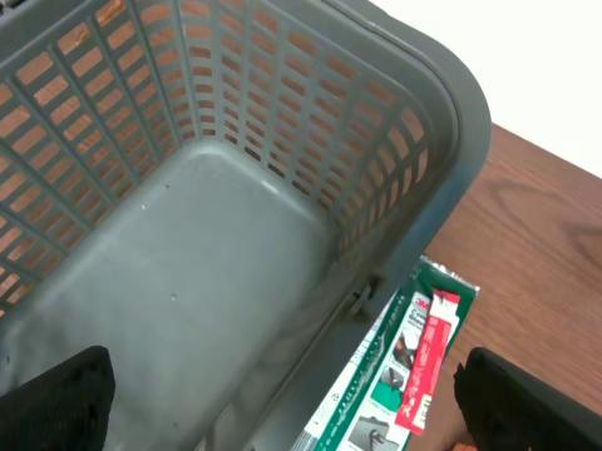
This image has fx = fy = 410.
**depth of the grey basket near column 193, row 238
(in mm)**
Around 462 millimetres.

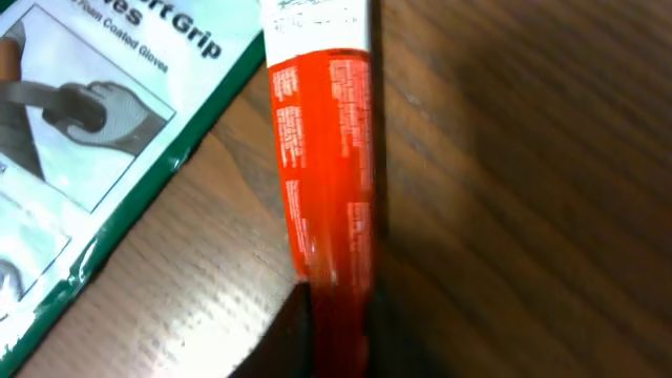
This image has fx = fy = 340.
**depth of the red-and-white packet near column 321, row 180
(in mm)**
Around 82 millimetres.

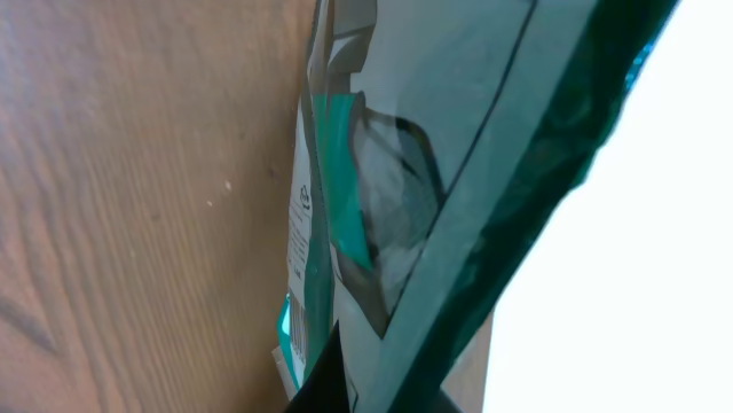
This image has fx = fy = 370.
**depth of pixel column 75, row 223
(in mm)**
Around 221 millimetres.

